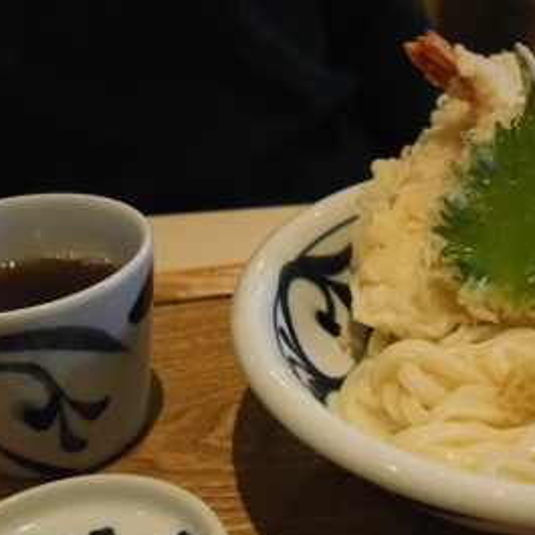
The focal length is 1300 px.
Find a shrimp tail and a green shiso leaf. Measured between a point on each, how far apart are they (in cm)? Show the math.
Shrimp tail: at (439, 63), depth ≈ 48.2 cm
Green shiso leaf: at (527, 212), depth ≈ 46.6 cm
Gap in the image plane ≈ 6.5 cm
Depth gap = 48.2 − 46.6 = 1.6 cm
Total distance = √(gap in the image plane² + depth gap²) = √(6.5² + 1.6²) = 6.7 cm
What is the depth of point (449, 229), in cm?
46.5
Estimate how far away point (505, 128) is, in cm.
46.7
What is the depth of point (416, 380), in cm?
45.0
